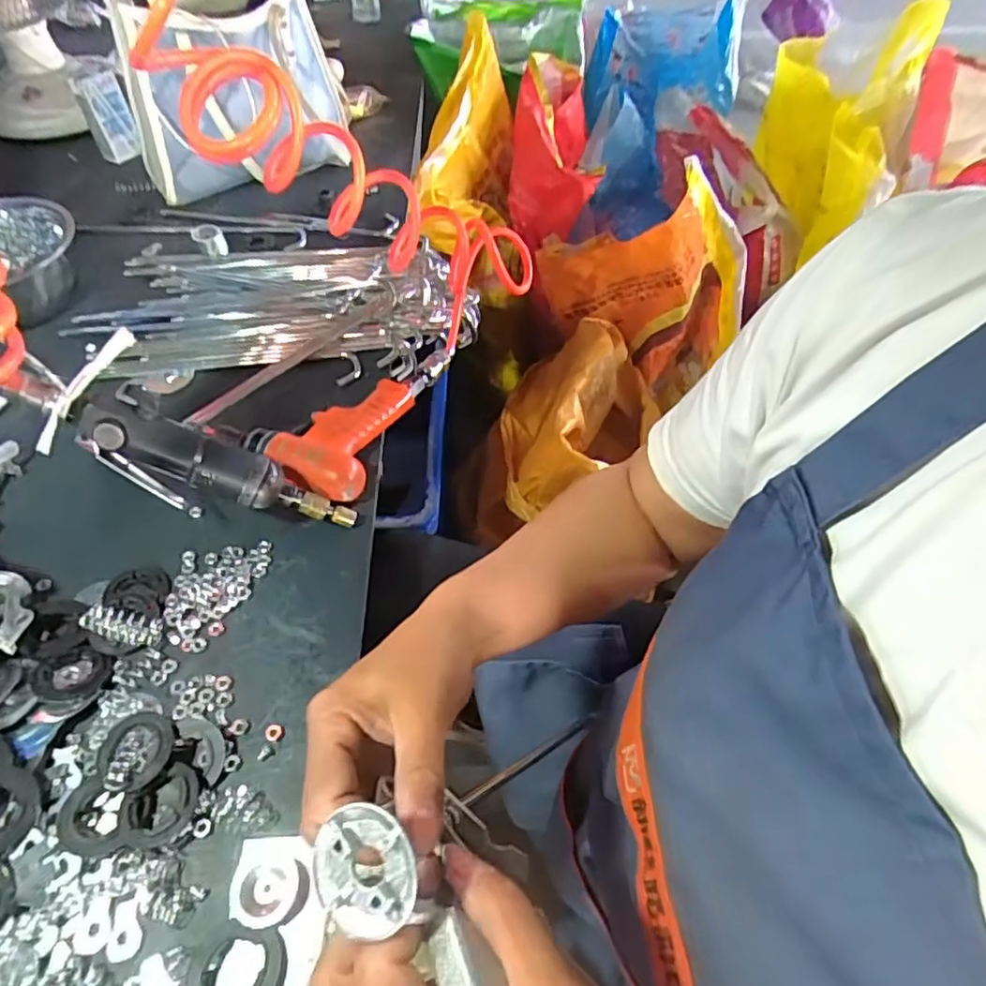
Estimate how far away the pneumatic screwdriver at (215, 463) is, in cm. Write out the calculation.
Edge pixels: (77, 428), (356, 511)
True size parallel to the image plane ≈ 22.4 cm
Apparent size = √((356 - 77)² + (511 - 428)²) = 291 px
Focal length ≈ 620 px
Depth = focal length × true size / apparent size = 620 × 22.4 / 291 = 47.7 cm
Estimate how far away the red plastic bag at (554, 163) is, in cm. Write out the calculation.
Edge pixels: (549, 54), (537, 248)
True size parallel to the image plane ≈ 31.9 cm
Apparent size = √((549 - 537)² + (248 - 54)²) = 194 px
Depth = focal length × true size / apparent size = 620 × 31.9 / 194 = 101.9 cm
